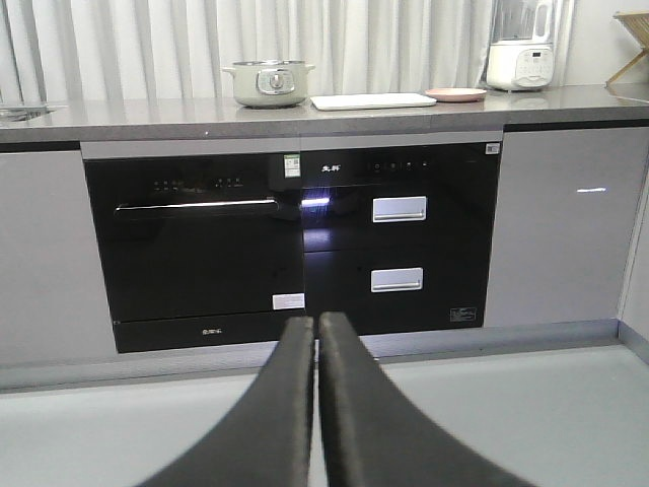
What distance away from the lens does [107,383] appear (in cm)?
161.3

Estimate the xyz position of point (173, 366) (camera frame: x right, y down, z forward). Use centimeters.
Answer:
(-46.1, 48.0, 167.3)

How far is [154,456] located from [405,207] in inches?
38.38

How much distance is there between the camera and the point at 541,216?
159.4 cm

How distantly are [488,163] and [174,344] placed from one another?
1119 mm

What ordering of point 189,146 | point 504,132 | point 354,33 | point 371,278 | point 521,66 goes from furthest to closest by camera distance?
point 354,33, point 521,66, point 371,278, point 504,132, point 189,146

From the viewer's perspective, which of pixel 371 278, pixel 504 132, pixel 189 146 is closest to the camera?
pixel 189 146

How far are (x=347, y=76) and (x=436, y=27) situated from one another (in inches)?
15.74

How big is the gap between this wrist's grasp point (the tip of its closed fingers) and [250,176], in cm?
133.0

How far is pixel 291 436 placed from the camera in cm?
7.0

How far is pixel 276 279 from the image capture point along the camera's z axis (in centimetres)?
157.2

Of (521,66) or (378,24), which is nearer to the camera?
(521,66)

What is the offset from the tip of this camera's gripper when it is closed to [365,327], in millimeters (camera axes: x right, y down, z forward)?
(172, 317, 1540)

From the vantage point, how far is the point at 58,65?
185.4cm

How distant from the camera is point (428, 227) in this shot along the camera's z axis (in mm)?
1566

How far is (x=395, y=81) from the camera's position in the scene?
6.710 feet

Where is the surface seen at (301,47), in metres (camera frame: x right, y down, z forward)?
(-0.046, -0.688, 1.989)

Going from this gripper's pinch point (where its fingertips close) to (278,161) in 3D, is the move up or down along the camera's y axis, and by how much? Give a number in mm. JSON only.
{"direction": "up", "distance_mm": 200}

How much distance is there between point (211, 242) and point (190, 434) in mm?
535

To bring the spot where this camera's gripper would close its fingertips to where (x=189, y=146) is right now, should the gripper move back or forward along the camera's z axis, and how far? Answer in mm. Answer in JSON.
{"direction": "forward", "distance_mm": 1253}

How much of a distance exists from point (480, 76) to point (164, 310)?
4.980 ft

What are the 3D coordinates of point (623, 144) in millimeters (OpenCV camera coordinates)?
(909, -227, 1490)

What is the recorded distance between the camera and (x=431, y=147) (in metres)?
1.48

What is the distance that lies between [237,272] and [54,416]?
668 millimetres

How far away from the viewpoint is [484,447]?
1.37m

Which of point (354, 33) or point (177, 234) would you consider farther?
point (354, 33)

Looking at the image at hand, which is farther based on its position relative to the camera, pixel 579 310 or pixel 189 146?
pixel 579 310
